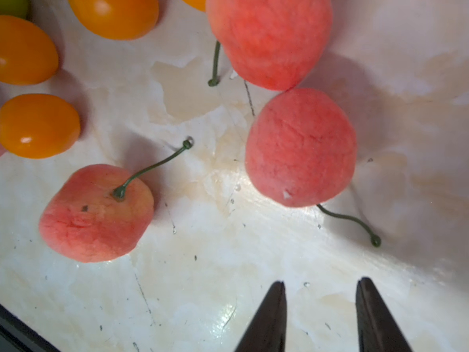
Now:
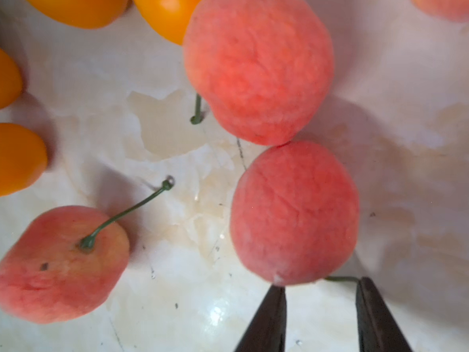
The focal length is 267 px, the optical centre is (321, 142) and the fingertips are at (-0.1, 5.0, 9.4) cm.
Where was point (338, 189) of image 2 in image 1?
[337, 123]
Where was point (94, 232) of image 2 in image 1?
[125, 183]
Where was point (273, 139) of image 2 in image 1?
[281, 82]
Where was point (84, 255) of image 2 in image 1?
[117, 203]
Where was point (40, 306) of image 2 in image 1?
[82, 242]
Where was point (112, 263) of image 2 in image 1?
[140, 213]
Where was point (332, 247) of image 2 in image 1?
[332, 169]
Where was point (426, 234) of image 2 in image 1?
[418, 174]
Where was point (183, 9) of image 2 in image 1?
out of view
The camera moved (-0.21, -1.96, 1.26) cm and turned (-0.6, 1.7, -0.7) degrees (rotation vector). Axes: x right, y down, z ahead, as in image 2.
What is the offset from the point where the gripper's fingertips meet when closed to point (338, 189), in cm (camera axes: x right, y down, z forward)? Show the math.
In image 1: (337, 123)
Lens distortion: small
With the camera's turn undone = (337, 123) rotated by (0.6, -1.7, 0.7) degrees = (329, 120)
Parallax in y = 120 - 189 = -69 px
Pixels from centre = 120 - 142 = -22 px
Depth = (focal length * move down - pixels from centre * move ahead) / parallax = (267 * (-1.96) - (-22) * 1.26) / (-69) = (-523.32 - (-27.72)) / (-69) = -495.6 / (-69) = 7.2 cm
Right of the camera = (x - centre x) * depth / focal length = (338 - 321) * 7.2 / 267 = 0.5 cm
Down from the camera = (y - centre y) * depth / focal length = (189 - 142) * 7.2 / 267 = 1.3 cm
From the fingertips = (right, down, depth) - fingertips = (0.5, 1.3, 7.2) - (-0.1, 5.0, 9.4) = (0.6, -3.7, -2.2) cm
Between the fingers? no
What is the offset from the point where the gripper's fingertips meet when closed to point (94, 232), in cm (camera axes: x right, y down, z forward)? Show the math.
In image 1: (125, 183)
Lens distortion: small
With the camera's turn undone = (125, 183) rotated by (0.6, -1.7, 0.7) degrees = (112, 179)
Parallax in y = 179 - 232 = -53 px
Pixels from centre = 179 - 142 = 37 px
Depth = (focal length * move down - pixels from centre * move ahead) / parallax = (267 * (-1.96) - 37 * 1.26) / (-53) = (-523.32 - 46.62) / (-53) = -569.94 / (-53) = 10.8 cm
Right of the camera: about -9.2 cm
Down from the camera: about 3.4 cm
From the fingertips = (right, down, depth) - fingertips = (-9.2, 3.4, 10.8) - (-0.1, 5.0, 9.4) = (-9.1, -1.6, 1.4) cm
Between the fingers? no
